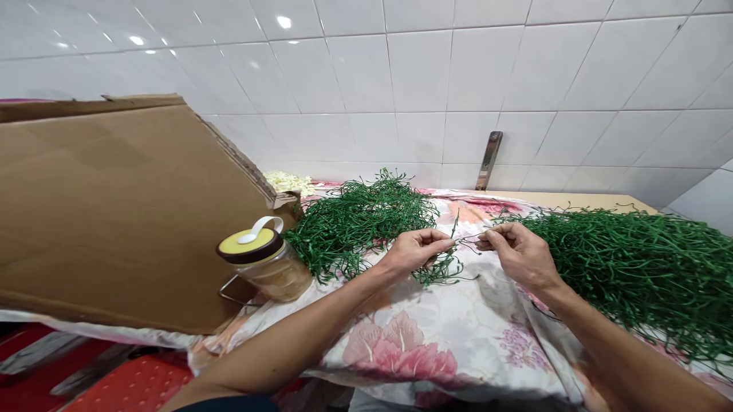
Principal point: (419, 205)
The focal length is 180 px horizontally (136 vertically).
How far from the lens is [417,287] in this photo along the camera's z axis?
0.349 meters

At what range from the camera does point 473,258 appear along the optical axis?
400mm

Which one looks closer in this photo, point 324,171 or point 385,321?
point 385,321

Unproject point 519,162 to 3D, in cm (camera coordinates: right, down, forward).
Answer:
(33.4, -19.0, 61.8)

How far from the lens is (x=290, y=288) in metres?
0.331

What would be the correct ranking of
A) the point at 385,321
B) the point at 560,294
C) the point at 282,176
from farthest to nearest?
1. the point at 282,176
2. the point at 385,321
3. the point at 560,294

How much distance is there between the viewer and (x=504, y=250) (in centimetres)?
27.5

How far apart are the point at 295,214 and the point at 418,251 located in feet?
1.151

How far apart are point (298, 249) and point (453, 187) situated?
1.799 feet

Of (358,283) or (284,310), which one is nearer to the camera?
(358,283)

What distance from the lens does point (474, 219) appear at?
525 mm

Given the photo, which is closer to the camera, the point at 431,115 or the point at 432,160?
the point at 431,115

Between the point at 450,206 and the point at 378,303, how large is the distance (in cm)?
38.5

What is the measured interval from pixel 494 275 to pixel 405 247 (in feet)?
0.701

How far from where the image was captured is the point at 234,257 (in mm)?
235

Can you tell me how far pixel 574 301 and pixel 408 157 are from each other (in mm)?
601

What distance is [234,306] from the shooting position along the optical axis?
32.3 centimetres

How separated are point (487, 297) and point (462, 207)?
0.320 meters

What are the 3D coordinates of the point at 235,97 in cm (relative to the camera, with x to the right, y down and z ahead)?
(-55.1, -43.0, 55.7)

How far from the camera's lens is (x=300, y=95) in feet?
1.731

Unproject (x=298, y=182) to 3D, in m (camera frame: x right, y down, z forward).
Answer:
(-0.457, -0.119, 0.698)

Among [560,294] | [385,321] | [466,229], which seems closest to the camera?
[560,294]

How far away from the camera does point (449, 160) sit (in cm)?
63.1
